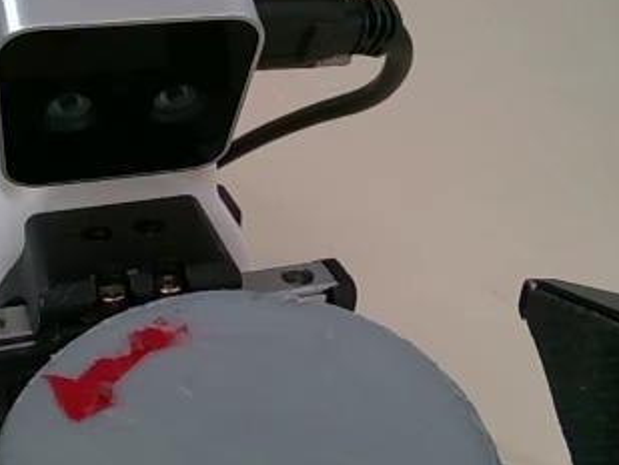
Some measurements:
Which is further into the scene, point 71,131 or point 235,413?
Probably point 71,131.
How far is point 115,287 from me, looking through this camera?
Maybe 141 mm.
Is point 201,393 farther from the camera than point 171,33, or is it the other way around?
Point 171,33 is the more distant one.
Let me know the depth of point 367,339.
Estimated at 88 mm.
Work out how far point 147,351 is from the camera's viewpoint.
The depth is 82 mm.
